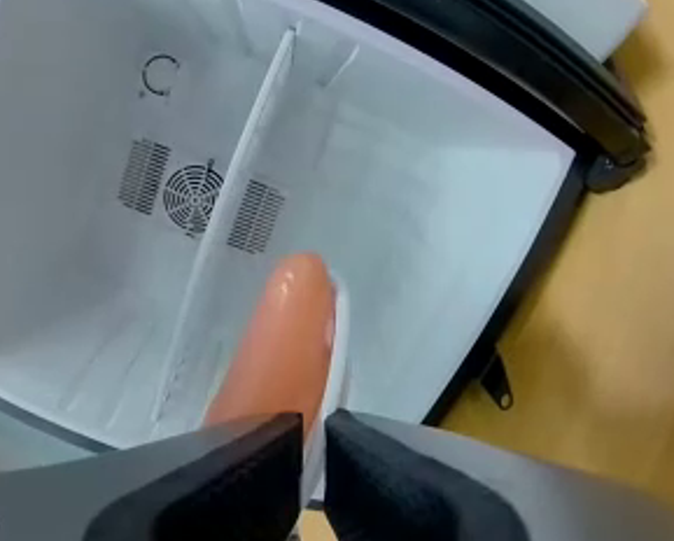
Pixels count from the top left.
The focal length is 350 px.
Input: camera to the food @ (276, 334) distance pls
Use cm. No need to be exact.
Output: 13
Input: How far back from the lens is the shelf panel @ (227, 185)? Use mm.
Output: 236
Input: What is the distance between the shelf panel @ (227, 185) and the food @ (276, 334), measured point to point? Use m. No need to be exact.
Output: 0.15
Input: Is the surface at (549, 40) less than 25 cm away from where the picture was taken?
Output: Yes
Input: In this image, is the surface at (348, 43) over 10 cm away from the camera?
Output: Yes
